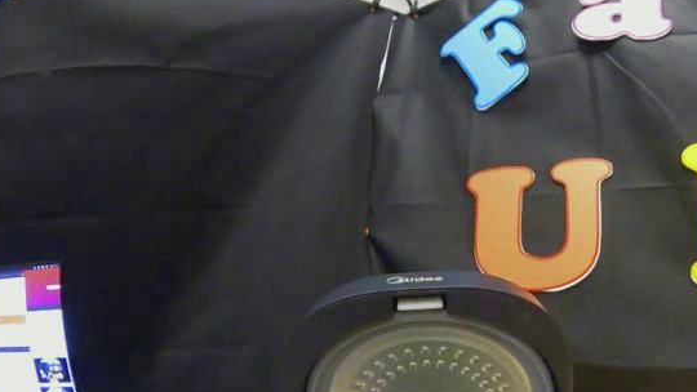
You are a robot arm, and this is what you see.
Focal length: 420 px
distance camera to the spot at pixel 615,390: 0.525 m.
nearer to lens (the spot at pixel 582,123 / the spot at pixel 245,119): The spot at pixel 582,123.
farther target (the spot at pixel 456,382, the spot at pixel 422,81): The spot at pixel 422,81.
